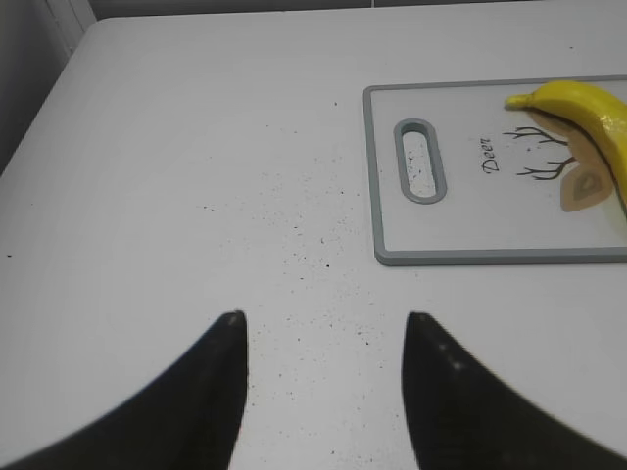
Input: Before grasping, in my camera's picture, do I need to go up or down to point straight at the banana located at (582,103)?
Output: up
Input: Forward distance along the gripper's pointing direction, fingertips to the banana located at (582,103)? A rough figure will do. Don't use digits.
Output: three hundred sixty-four millimetres
